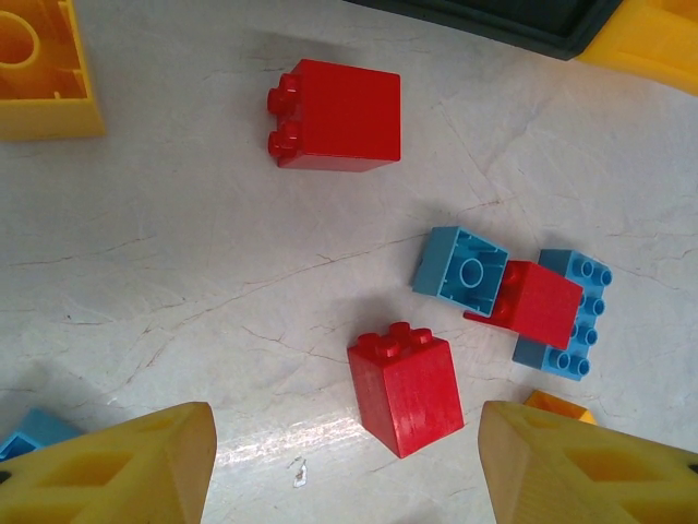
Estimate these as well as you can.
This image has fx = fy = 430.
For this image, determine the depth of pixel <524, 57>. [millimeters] Approx. 222 mm
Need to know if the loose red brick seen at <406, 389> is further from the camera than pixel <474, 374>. Nope
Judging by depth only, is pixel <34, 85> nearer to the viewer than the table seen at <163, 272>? Yep
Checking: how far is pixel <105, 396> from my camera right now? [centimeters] Approx. 14.9 cm
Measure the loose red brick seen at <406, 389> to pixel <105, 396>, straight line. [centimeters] Approx. 10.9 cm
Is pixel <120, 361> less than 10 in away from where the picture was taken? Yep
